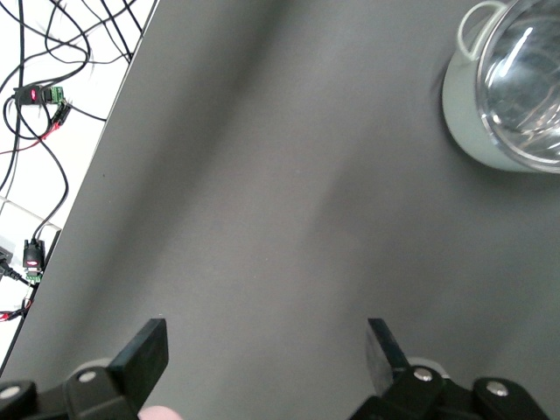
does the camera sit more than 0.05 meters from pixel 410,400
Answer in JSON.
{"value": true}

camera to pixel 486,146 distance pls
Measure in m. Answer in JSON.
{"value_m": 0.461}

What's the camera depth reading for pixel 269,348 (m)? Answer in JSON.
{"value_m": 0.657}

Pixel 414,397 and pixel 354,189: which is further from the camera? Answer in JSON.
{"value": "pixel 354,189"}

